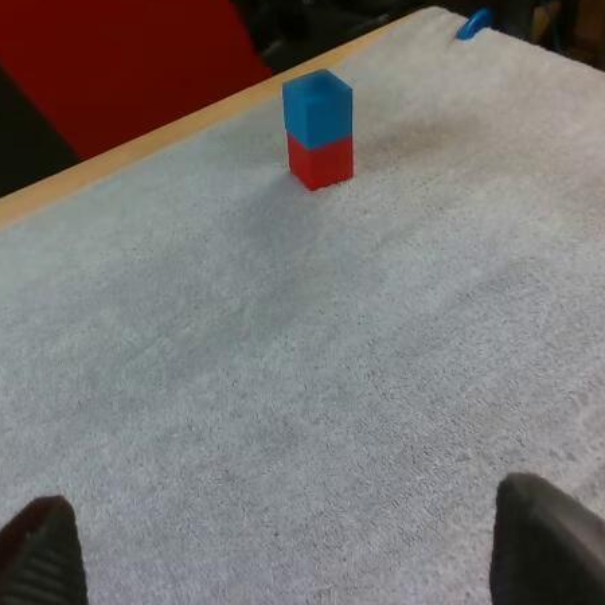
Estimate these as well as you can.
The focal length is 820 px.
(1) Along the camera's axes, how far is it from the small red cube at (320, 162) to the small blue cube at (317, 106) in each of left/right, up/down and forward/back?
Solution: Left: 0.005 m, up: 0.034 m, back: 0.030 m
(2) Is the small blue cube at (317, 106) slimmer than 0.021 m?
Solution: No
